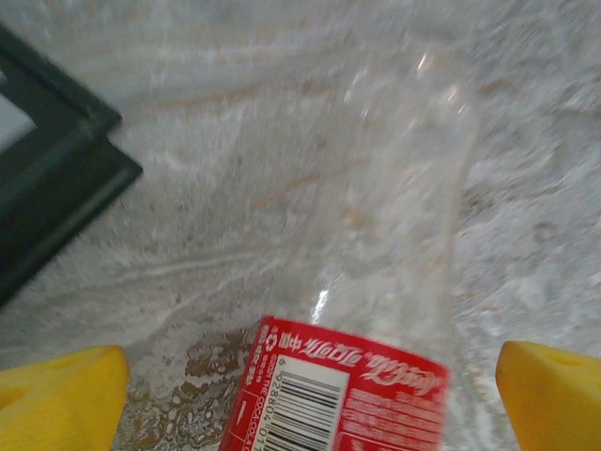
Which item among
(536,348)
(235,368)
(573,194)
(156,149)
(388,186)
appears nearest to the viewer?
(536,348)

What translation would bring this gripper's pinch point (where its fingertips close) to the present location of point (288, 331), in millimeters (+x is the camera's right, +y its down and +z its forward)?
(-5, -8, 1)

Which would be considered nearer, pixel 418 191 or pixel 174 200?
pixel 174 200

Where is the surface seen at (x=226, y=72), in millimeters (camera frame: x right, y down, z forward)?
(-39, -76, 182)

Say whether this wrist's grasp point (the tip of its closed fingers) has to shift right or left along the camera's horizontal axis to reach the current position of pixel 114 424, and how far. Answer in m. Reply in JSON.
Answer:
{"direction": "left", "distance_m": 0.048}

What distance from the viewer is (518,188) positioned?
0.200m

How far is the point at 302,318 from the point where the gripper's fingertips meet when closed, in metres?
0.060

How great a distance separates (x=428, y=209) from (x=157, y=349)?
137 millimetres

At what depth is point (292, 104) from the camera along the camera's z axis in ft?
0.605

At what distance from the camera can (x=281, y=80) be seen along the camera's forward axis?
0.615 feet

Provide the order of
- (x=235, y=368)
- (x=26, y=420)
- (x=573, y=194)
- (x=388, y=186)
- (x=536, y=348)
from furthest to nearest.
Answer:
(x=573, y=194)
(x=388, y=186)
(x=235, y=368)
(x=536, y=348)
(x=26, y=420)

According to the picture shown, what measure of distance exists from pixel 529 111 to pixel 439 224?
0.104 meters

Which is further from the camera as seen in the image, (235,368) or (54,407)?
(235,368)

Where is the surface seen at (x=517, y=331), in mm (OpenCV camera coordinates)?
(101, 50, 173)

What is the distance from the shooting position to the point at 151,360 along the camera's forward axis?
13.6 cm

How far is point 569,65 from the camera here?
9.50 inches

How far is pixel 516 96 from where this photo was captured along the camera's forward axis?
0.222 metres

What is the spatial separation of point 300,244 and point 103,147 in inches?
3.36

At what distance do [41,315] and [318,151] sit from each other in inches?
5.19

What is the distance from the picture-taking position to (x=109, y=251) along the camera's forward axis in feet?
0.474

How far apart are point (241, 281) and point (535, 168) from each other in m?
0.175

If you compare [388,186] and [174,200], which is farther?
[388,186]

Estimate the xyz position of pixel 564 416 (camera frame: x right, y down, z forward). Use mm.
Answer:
(50, 36, 70)

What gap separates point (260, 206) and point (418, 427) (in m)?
0.106

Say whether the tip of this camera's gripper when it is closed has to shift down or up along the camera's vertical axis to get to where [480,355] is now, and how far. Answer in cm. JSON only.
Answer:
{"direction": "down", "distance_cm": 2.3}

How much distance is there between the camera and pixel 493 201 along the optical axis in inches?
7.60

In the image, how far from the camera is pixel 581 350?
0.177 m
